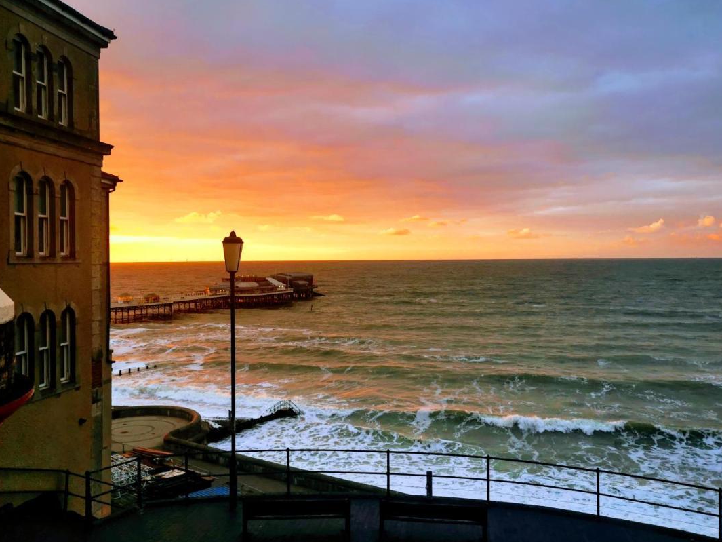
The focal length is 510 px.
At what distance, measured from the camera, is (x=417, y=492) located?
19.0 metres

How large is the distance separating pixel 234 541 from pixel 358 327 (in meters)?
61.9

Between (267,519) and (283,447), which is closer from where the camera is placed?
(267,519)

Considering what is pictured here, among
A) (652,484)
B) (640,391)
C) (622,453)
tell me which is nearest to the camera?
(652,484)

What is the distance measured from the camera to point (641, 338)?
56.2m

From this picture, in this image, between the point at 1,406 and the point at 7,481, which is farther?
the point at 7,481

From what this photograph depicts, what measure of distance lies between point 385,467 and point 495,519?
1316 centimetres

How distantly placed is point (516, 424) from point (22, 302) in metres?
24.0

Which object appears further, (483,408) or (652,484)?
(483,408)

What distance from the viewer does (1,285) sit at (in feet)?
34.3

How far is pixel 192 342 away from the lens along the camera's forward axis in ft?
193

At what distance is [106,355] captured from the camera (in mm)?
13564

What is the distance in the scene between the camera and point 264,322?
76.5 metres

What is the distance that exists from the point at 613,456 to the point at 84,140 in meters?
24.1

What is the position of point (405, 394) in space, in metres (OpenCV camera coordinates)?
(3.04, 8.36, 34.75)

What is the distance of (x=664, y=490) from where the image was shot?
1927 cm

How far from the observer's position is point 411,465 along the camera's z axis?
70.8 ft

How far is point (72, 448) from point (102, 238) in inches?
206

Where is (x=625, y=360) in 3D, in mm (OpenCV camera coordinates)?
(23398, 7898, 45004)

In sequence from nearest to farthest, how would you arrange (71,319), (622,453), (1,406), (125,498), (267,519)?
(1,406)
(267,519)
(71,319)
(125,498)
(622,453)

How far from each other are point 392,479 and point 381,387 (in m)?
16.2

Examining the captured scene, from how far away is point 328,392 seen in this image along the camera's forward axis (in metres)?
35.8

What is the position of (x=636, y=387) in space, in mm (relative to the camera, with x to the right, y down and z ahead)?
(19202, 8098, 35423)
